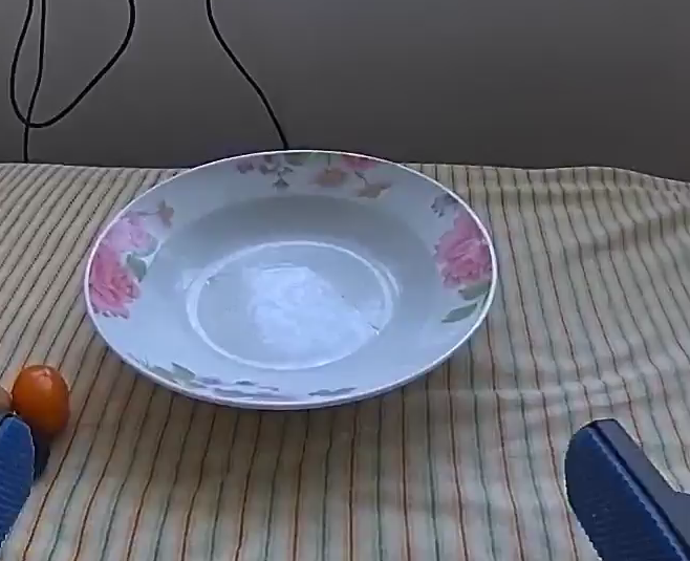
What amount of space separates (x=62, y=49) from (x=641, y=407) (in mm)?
512

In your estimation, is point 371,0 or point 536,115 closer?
point 371,0

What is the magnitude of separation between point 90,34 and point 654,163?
20.27 inches

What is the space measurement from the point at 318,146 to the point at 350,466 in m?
0.373

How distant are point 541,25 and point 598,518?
1.521 feet

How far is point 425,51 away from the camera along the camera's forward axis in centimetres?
49.4

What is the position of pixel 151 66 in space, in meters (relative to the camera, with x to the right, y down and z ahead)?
(-0.163, -0.181, 0.508)

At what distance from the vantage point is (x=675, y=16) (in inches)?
17.88

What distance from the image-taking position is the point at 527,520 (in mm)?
205

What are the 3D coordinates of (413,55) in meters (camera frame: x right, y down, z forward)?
(0.057, -0.181, 0.497)

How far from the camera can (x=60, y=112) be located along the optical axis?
532 millimetres

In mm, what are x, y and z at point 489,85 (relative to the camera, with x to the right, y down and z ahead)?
(121, -159, 507)

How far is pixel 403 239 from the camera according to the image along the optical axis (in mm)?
312

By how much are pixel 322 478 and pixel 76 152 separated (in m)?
0.454

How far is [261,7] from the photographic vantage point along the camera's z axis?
0.476 metres

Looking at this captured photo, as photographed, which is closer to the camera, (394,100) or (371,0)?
(371,0)

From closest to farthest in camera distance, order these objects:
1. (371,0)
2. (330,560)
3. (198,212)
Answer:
(330,560) < (198,212) < (371,0)

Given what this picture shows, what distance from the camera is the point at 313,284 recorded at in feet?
0.998

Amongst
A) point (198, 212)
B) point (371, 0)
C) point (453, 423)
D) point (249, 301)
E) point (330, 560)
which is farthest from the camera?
point (371, 0)

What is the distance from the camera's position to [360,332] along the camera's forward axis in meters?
0.277

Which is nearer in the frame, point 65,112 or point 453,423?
point 453,423

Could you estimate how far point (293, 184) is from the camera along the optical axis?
1.117ft

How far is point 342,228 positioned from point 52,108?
357mm
